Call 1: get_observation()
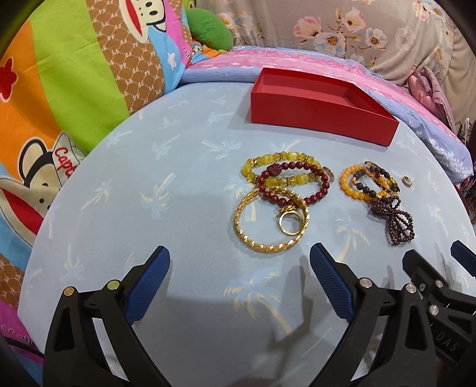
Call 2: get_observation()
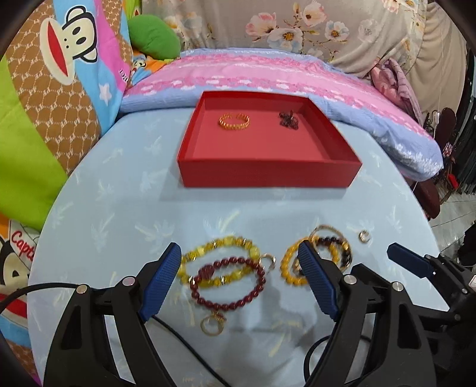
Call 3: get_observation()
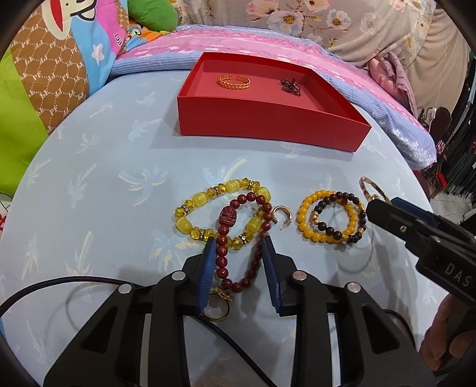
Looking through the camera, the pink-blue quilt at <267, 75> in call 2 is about 522 mm away.
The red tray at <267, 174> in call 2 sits 223 mm from the camera.
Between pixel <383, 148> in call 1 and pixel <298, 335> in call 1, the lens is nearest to pixel <298, 335> in call 1.
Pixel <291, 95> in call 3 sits 302 mm from the camera.
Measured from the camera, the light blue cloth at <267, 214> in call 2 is 215 mm away.
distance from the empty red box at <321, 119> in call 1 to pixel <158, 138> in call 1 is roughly 242 mm
